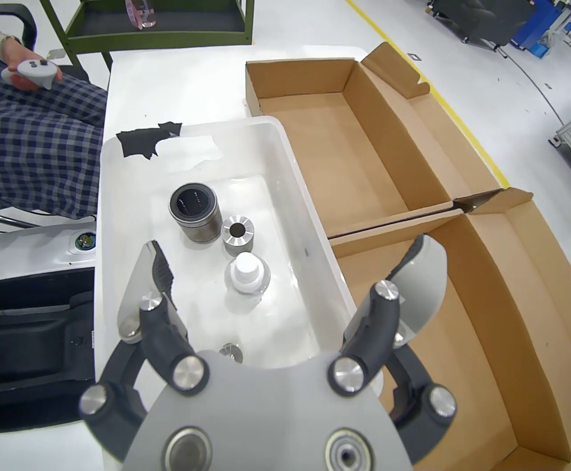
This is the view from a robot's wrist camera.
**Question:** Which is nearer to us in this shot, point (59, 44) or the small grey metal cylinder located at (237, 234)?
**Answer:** the small grey metal cylinder located at (237, 234)

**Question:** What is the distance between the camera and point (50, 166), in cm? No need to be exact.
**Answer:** around 37 centimetres

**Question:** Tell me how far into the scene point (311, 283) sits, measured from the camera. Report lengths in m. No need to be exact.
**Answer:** around 0.24 metres

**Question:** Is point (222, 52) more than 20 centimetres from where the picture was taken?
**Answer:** yes

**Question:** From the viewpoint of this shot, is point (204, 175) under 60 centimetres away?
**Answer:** yes

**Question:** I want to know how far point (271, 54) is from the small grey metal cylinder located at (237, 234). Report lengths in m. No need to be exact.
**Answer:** around 0.45 metres

